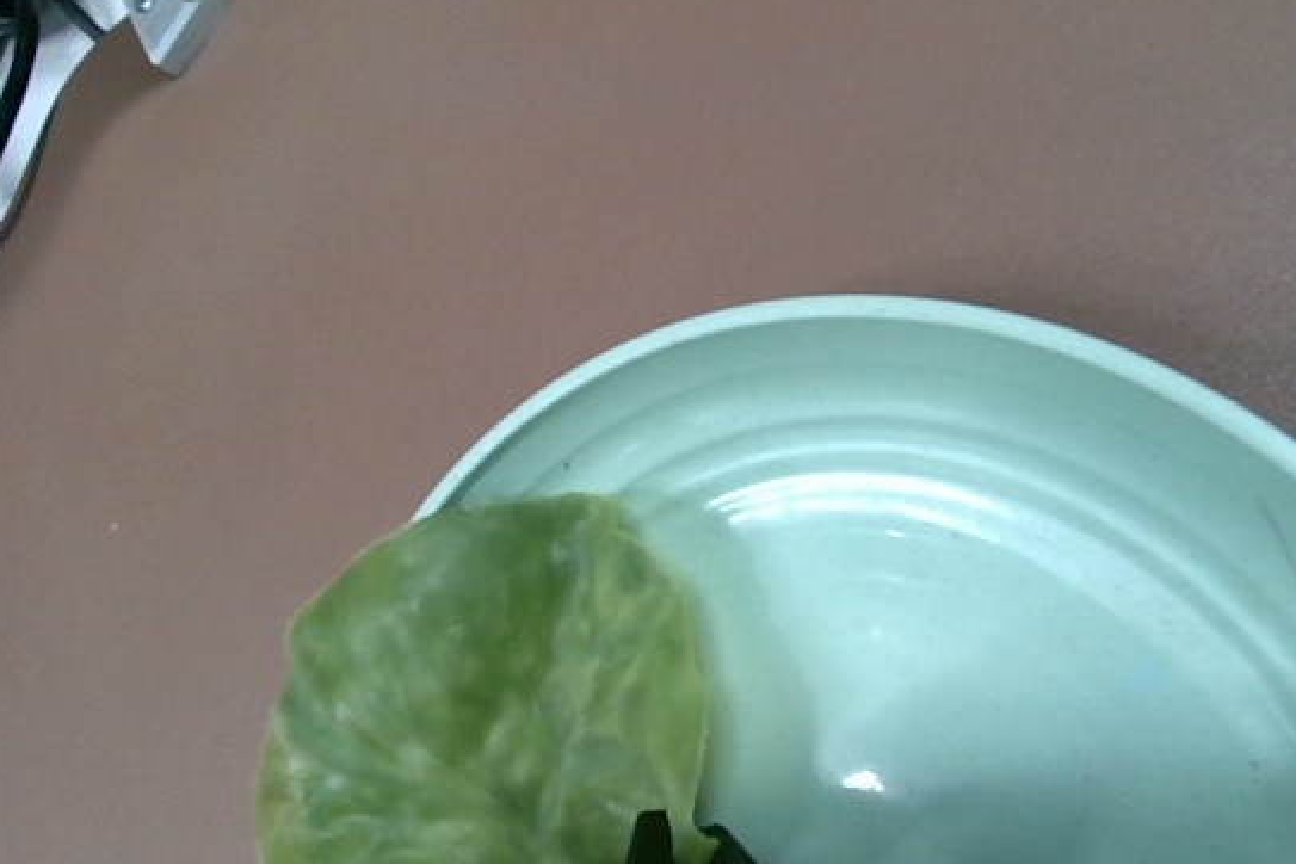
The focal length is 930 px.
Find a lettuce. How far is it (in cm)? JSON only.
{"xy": [495, 698], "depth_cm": 15.1}
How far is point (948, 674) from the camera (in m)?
0.14
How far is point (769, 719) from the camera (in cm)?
15.4
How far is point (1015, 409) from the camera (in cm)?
12.7
